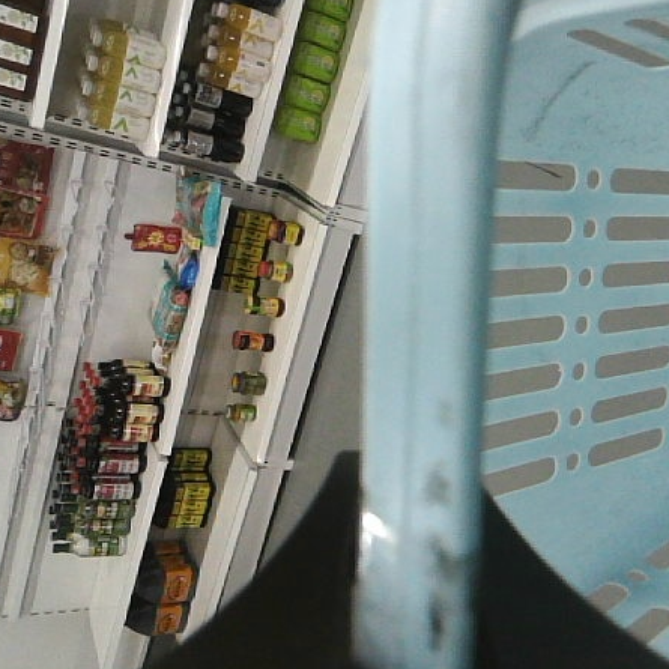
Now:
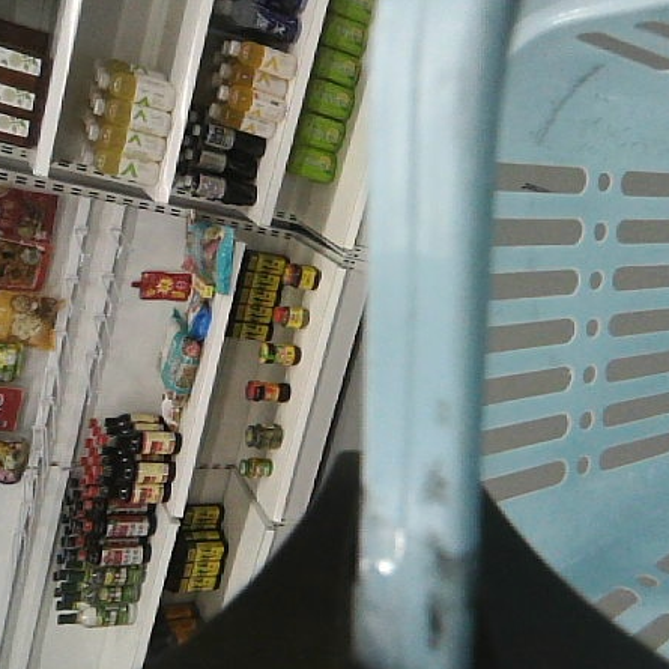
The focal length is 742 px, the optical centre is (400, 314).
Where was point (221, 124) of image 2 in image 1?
[209, 82]
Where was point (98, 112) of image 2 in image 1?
[91, 68]
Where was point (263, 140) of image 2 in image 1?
[250, 100]
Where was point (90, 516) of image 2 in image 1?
[84, 453]
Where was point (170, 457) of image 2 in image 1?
[159, 400]
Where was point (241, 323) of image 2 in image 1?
[229, 277]
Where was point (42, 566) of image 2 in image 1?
[39, 499]
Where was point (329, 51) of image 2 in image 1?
[315, 15]
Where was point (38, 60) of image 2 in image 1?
[35, 17]
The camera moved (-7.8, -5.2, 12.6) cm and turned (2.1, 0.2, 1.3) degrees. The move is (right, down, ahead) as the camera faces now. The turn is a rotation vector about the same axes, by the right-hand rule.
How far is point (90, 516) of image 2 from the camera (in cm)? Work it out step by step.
Same point in image 1: (84, 453)
Lens distortion: small
With the camera's turn undone = (84, 453) rotated by (-2.1, -0.2, -1.3) degrees = (82, 489)
Parallax in y = 489 − 516 = -27 px
Pixels from centre = 489 − 314 = 175 px
Depth = (focal length × move down − pixels from centre × move ahead) / parallax = (742 × (-5.2) − 175 × 12.6) / (-27) = (-3858.4 − 2205) / (-27) = -6063.4 / (-27) = 224.6 cm
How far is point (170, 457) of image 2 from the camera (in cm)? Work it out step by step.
Same point in image 1: (159, 400)
Lens distortion: small
With the camera's turn undone = (159, 400) rotated by (-2.1, -0.2, -1.3) degrees = (157, 433)
Parallax in y = 433 − 457 = -24 px
Pixels from centre = 433 − 314 = 119 px
Depth = (focal length × move down − pixels from centre × move ahead) / parallax = (742 × (-5.2) − 119 × 12.6) / (-24) = (-3858.4 − 1499.4) / (-24) = -5357.8 / (-24) = 223.2 cm
